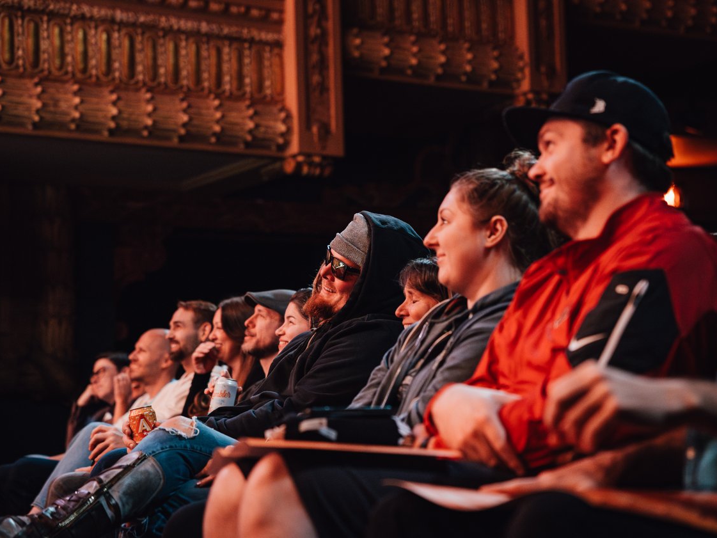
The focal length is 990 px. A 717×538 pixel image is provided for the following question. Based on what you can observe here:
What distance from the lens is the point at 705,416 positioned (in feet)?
3.91

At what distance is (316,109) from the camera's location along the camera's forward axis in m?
6.26

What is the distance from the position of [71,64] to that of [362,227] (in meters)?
3.04

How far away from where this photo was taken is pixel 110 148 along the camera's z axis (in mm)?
6111

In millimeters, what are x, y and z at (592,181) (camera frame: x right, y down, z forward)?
(458, -170, 1945)

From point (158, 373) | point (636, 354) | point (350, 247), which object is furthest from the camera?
point (158, 373)

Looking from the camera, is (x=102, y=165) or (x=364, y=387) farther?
(x=102, y=165)

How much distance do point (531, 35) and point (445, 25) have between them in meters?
0.61

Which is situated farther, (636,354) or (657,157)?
(657,157)

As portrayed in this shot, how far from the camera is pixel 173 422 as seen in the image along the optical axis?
3.12 m

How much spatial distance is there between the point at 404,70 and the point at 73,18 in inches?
82.8

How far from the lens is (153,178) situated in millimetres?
7139

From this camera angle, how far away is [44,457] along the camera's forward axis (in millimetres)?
5204

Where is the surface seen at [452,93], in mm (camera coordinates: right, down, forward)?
(654, -1218, 6903)

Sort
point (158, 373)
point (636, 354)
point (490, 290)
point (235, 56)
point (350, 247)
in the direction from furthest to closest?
point (235, 56) → point (158, 373) → point (350, 247) → point (490, 290) → point (636, 354)

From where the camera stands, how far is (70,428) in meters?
6.13

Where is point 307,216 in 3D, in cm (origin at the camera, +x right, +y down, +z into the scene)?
(-39, -40, 762)

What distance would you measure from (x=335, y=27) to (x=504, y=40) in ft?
4.08

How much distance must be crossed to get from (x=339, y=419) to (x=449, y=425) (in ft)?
0.85

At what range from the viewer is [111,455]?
3.57 meters

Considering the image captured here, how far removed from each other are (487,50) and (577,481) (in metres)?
5.57

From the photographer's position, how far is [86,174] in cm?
695

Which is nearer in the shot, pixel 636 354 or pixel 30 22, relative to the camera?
pixel 636 354
